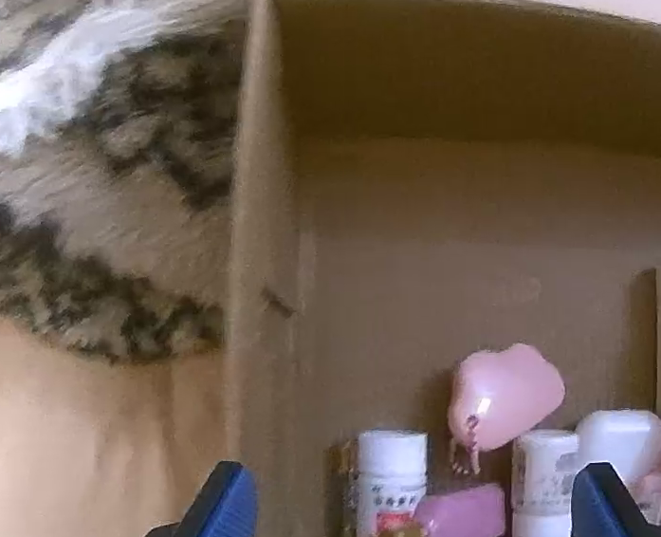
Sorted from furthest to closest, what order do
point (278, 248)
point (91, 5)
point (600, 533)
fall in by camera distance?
1. point (91, 5)
2. point (278, 248)
3. point (600, 533)

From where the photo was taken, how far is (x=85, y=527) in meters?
0.216

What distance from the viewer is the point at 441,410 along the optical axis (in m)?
0.226

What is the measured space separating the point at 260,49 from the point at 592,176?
0.535ft

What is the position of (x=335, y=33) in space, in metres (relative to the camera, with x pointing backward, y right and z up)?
(-0.169, 0.000, 0.072)

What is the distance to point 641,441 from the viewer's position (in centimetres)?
20.2

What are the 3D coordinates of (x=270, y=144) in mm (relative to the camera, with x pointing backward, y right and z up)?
(-171, -18, 37)

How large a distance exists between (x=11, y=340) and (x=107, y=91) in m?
0.138

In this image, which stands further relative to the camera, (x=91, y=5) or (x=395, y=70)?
(x=91, y=5)

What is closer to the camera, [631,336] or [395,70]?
[395,70]

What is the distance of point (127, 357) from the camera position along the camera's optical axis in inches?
9.85

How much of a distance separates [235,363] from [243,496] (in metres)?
0.036

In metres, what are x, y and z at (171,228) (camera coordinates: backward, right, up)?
(-0.216, -0.060, 0.016)

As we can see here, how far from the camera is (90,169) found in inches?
8.49

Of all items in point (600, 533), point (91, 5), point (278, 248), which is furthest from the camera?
point (91, 5)

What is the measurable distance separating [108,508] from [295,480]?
0.083 meters

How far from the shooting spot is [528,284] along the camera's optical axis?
0.765 feet

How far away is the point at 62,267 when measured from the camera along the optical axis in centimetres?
23.0

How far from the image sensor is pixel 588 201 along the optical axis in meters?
0.238

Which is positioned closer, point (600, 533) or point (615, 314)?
point (600, 533)

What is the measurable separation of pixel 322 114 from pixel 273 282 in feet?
0.266

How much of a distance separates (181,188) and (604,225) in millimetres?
177

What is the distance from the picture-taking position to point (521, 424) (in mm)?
205
